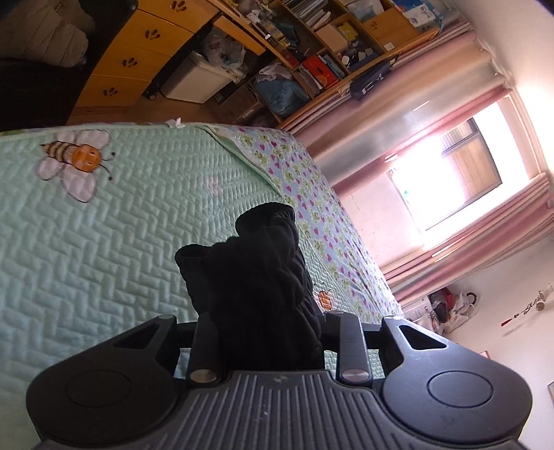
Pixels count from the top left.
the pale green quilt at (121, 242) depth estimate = 27.0 cm
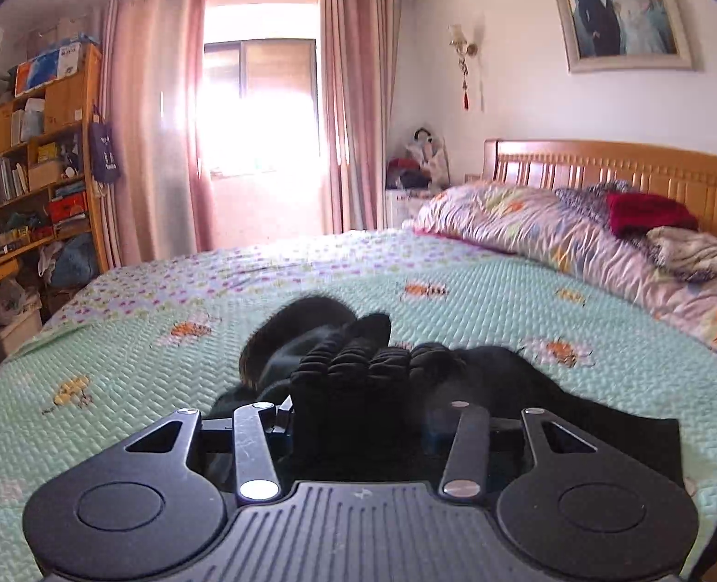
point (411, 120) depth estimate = 261.9 cm
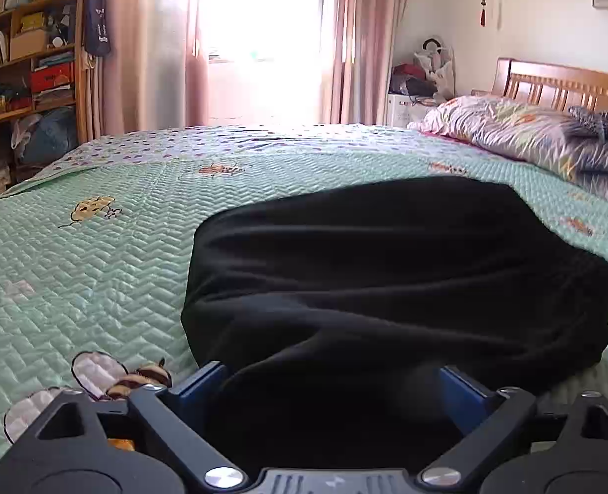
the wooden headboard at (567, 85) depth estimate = 138.7 cm
